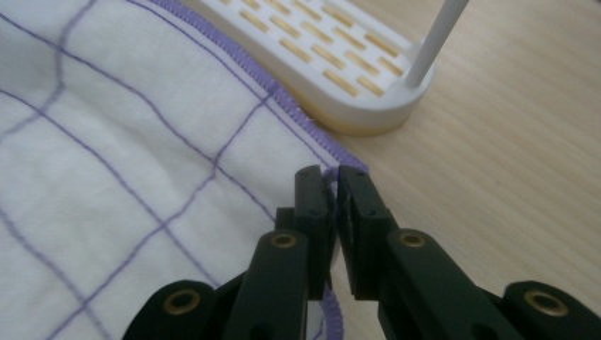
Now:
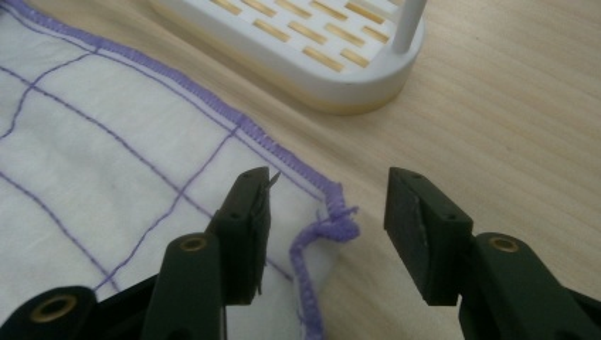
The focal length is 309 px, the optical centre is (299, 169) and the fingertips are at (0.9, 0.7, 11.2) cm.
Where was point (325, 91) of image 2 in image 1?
[340, 112]
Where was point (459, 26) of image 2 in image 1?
[464, 66]
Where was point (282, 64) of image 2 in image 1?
[303, 83]
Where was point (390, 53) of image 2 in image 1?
[403, 86]
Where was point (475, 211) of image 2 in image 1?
[463, 235]
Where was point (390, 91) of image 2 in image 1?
[398, 119]
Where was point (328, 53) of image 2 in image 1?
[346, 78]
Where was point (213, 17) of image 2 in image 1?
[243, 32]
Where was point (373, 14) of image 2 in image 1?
[389, 48]
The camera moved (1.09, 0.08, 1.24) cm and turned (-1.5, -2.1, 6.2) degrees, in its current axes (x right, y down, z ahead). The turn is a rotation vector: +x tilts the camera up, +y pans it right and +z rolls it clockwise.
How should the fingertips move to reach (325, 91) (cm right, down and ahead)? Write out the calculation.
Match in image 1: (340, 112)
Lens distortion: small
Corrected for the turn = (340, 112) rotated by (1.5, 2.1, -6.2) degrees = (345, 99)
Parallax in x = 345 - 325 = 20 px
Pixels from centre = 345 - 299 = 46 px
Depth = (focal length × move right - pixels from centre × move ahead) / parallax = (309 × 1.09 - 46 × 1.24) / 20 = (336.81 - 57.04) / 20 = 279.77 / 20 = 14.0 cm
Right of the camera = (x - centre x) × depth / focal length = (325 - 299) × 14.0 / 309 = 1.2 cm
Down from the camera = (y - centre y) × depth / focal length = (91 - 169) × 14.0 / 309 = -3.5 cm
From the fingertips = (right, down, depth) - fingertips = (1.2, -3.5, 14.0) - (0.9, 0.7, 11.2) = (0.3, -4.2, 2.8) cm
If I closed now, would that point be between the fingertips? no
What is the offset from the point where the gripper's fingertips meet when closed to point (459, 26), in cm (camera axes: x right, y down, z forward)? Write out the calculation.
Match in image 1: (464, 66)
Lens distortion: small, but the parallax is too slight for a reliable depth
Estimated depth ≈ 16.5 cm
Right of the camera ≈ 8.6 cm
Down from the camera ≈ -7.8 cm
From the fingertips = (right, down, depth) - fingertips = (8.6, -7.8, 16.5) - (0.9, 0.7, 11.2) = (7.7, -8.5, 5.3) cm
If I closed now, would that point be between the fingertips? no
